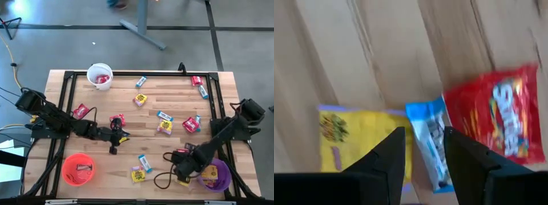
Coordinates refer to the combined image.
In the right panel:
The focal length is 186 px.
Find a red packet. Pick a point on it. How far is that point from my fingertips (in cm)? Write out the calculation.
Where the fingertips would meet: pixel (427, 134), depth ≈ 10.9 cm
Red packet: pixel (497, 120), depth ≈ 13.7 cm
Forward = object depth − fingertip depth = 13.7 − 10.9 = 2.8 cm
Right of the fingertips ≈ 5.5 cm
Down from the fingertips ≈ -0.5 cm
Distance = √(forward² + right² + down²) = √(2.8² + 5.5² + (-0.5)²) = 6.2 cm
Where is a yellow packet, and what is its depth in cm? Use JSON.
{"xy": [355, 137], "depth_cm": 15.0}
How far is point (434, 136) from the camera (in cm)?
14.0
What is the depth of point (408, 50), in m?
0.143
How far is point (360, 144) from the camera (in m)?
0.151
